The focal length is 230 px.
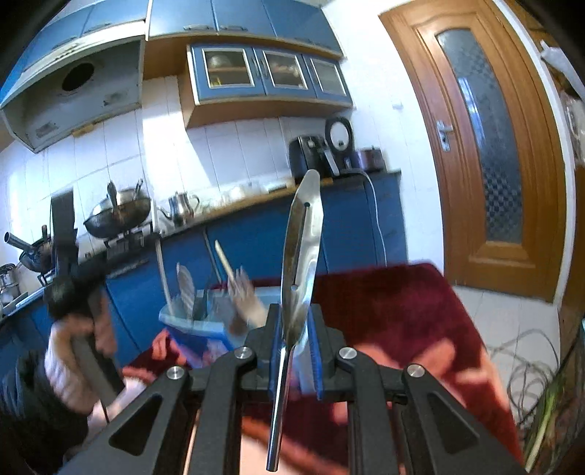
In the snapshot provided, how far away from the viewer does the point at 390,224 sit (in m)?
1.294

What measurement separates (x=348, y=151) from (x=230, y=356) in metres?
1.620

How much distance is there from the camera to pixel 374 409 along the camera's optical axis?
0.169 feet

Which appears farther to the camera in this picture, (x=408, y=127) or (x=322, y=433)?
(x=408, y=127)

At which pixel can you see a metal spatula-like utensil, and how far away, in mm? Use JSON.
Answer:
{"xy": [301, 234], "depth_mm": 133}

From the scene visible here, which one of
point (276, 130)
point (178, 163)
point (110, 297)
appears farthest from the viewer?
point (276, 130)

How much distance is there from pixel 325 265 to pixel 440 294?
708 millimetres

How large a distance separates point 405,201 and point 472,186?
0.496 m

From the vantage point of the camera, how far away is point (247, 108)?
3.344 ft

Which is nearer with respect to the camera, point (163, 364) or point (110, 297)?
point (163, 364)

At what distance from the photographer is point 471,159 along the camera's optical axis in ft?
2.790

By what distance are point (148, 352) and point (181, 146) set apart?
108.0cm

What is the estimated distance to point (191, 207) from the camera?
1022 millimetres

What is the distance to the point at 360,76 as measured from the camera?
3.764 feet

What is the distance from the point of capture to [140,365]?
307mm

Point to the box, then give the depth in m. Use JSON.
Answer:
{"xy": [199, 329], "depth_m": 0.205}

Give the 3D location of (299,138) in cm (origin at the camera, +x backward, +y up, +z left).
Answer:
(-111.7, 63.4, -3.2)

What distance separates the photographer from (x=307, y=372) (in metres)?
0.219

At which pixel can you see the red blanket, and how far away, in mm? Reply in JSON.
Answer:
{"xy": [384, 303], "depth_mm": 347}

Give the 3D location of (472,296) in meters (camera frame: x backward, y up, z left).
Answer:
(-1.025, -0.264, -1.094)
